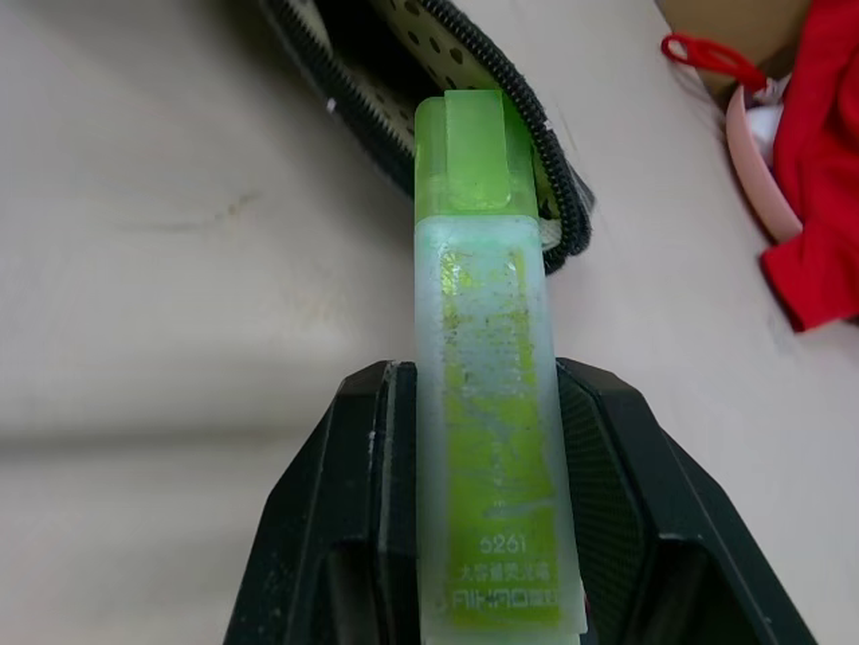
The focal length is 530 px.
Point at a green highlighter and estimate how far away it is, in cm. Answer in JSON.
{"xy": [499, 581], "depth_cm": 7.7}
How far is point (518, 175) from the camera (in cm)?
10.3
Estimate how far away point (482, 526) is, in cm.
7.9
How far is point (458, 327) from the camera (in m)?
0.091
